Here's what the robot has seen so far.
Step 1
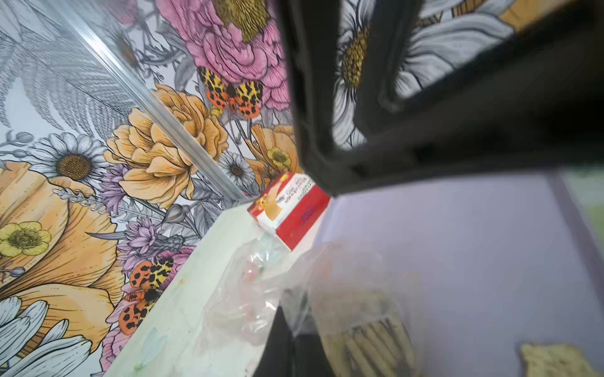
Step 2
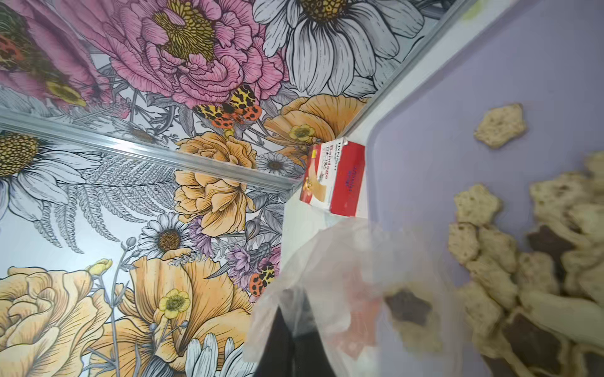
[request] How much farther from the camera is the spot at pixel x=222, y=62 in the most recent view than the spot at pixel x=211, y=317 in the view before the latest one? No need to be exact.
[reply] 7cm
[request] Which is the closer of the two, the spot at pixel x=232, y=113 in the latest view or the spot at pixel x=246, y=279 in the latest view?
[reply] The spot at pixel x=232, y=113 in the latest view
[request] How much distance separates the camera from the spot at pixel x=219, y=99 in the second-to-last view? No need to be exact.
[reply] 49cm
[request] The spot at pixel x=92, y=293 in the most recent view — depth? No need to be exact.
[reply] 47cm
